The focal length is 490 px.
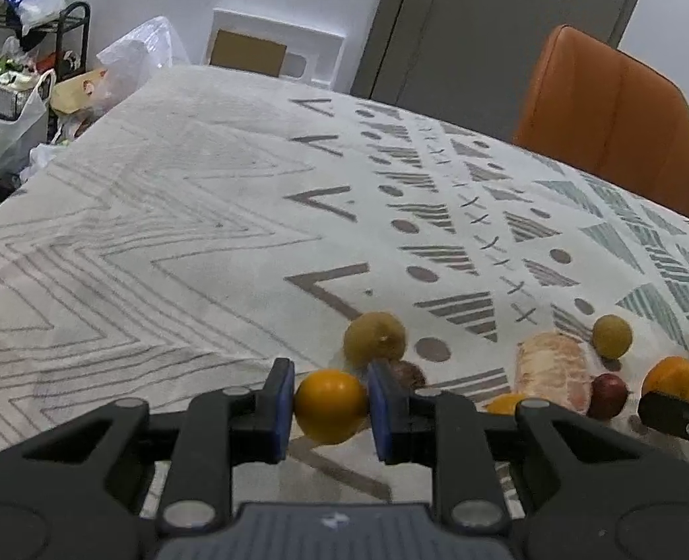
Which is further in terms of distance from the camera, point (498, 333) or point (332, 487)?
point (498, 333)

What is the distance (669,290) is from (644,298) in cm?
6.5

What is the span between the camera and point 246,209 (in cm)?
27.6

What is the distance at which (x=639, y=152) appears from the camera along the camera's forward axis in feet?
2.576

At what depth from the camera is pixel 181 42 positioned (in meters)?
1.417

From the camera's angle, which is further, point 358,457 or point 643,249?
point 643,249

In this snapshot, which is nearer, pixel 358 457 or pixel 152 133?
pixel 358 457

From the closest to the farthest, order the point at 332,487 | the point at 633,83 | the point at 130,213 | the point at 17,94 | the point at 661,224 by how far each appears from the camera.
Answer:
the point at 332,487 → the point at 130,213 → the point at 661,224 → the point at 633,83 → the point at 17,94

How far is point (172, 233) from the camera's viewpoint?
0.783 ft

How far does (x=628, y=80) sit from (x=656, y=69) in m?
0.816

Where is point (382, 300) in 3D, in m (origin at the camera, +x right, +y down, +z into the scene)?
(0.019, 0.010, 0.243)

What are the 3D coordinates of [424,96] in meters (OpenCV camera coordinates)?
(0.290, -0.653, 1.659)

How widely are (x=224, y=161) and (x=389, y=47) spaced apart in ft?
4.749

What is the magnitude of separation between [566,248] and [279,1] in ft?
4.836

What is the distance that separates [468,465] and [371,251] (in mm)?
201

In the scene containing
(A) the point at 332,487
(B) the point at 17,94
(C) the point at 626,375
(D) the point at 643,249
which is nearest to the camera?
(A) the point at 332,487

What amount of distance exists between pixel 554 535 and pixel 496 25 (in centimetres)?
177.1

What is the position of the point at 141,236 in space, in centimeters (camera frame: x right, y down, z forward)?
(-10.1, -2.1, 22.9)

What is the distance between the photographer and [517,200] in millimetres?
375

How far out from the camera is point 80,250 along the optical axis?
20.9cm

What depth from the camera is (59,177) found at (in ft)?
0.813

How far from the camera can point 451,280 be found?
0.886 ft

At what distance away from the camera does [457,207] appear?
1.131 ft
